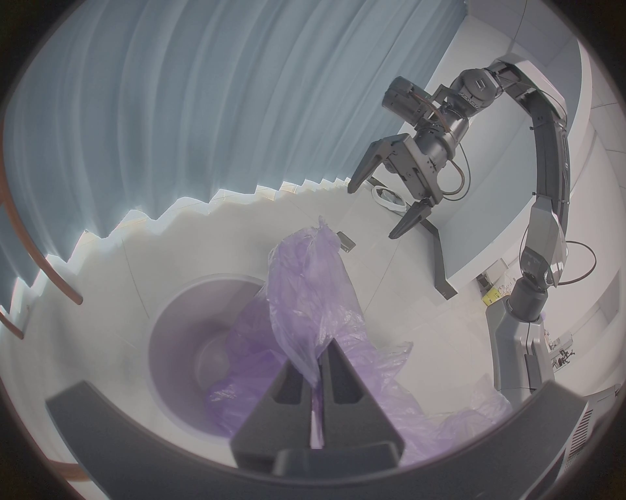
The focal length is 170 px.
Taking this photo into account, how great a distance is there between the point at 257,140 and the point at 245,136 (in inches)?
2.06

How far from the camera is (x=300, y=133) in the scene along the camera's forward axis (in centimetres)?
70.8

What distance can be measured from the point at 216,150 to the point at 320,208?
668 mm

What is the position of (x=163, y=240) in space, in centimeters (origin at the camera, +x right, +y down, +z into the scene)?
(-51.4, -3.6, 46.7)

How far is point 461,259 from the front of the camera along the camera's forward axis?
2.922 feet

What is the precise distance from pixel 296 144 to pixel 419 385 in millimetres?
1192

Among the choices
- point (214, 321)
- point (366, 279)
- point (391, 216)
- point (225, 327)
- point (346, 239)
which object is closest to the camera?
point (214, 321)

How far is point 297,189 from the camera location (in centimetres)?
107.4

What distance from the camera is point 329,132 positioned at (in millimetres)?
894

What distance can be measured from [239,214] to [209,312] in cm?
53.2

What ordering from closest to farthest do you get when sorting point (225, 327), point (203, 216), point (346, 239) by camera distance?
1. point (225, 327)
2. point (203, 216)
3. point (346, 239)

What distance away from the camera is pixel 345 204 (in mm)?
1239

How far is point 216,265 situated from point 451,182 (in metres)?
2.274

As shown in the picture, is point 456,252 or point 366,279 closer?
point 366,279

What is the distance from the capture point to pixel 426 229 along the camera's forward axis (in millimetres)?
1841

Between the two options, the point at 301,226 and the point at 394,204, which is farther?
the point at 394,204

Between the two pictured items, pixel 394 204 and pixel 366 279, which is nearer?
pixel 366 279

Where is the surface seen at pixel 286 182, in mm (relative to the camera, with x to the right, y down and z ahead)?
(-167, -435, 1032)

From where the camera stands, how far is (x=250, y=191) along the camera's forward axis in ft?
2.567

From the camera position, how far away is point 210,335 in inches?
13.12

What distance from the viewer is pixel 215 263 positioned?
1.657 ft

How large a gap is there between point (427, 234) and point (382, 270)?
131.3cm

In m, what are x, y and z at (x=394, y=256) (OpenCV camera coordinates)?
(0.518, 0.038, 1.012)
